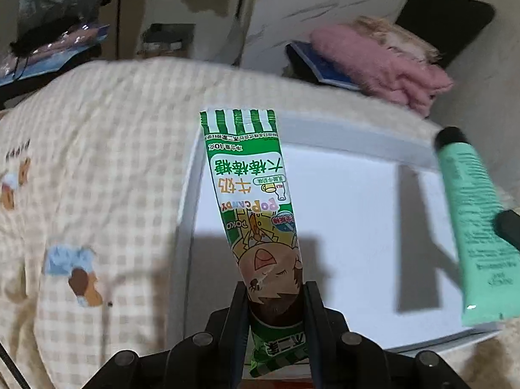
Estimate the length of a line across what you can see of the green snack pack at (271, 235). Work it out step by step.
True size ≈ 2.9 cm
Edges: (229, 244), (296, 231)
Size in pixels = √((296 − 229)² + (244 − 231)²) = 68 px
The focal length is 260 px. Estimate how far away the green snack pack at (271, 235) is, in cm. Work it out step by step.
Distance from the camera = focal length × true size / size in pixels = 260 × 2.9 / 68 = 11.1 cm
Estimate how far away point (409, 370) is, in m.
0.062
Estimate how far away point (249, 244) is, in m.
0.110
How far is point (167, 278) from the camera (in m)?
0.170
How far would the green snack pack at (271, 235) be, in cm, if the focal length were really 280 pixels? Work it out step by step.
Distance from the camera = focal length × true size / size in pixels = 280 × 2.9 / 68 = 11.9 cm
